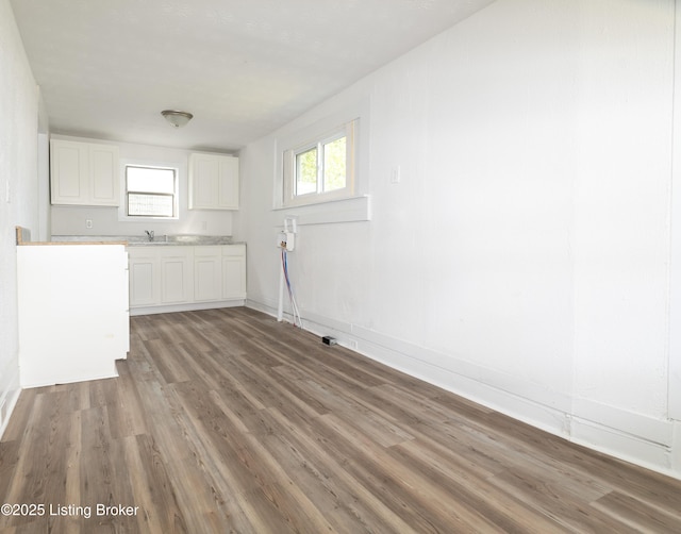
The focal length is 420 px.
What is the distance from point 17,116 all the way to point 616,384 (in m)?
3.75

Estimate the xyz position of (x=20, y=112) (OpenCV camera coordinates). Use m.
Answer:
(-2.17, -1.05, 2.88)

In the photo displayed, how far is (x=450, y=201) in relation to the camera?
2.74 metres

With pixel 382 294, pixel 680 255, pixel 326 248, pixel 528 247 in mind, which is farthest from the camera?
pixel 326 248

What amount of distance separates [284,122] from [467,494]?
433cm

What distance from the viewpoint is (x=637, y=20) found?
1812mm

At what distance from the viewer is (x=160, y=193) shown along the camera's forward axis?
6141 millimetres

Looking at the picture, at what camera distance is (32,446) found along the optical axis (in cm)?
196

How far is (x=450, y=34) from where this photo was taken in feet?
8.97

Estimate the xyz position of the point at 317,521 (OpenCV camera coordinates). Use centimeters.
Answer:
(-8, 87, 144)

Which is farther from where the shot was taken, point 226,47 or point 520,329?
point 226,47

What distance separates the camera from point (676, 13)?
5.56ft

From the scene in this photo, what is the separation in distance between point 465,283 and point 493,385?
623 mm

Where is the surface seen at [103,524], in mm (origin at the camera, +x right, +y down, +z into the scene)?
(-787, 858, 1409)

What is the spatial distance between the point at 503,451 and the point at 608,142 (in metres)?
1.49

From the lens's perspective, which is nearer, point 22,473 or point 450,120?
point 22,473

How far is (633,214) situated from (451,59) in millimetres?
1532

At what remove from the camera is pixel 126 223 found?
19.2ft

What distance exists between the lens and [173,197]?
20.4 ft

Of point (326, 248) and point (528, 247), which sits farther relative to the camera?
point (326, 248)

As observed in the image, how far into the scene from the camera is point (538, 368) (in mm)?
2223

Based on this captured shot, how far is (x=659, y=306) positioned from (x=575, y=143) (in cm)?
84

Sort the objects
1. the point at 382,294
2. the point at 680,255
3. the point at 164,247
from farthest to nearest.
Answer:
the point at 164,247 → the point at 382,294 → the point at 680,255
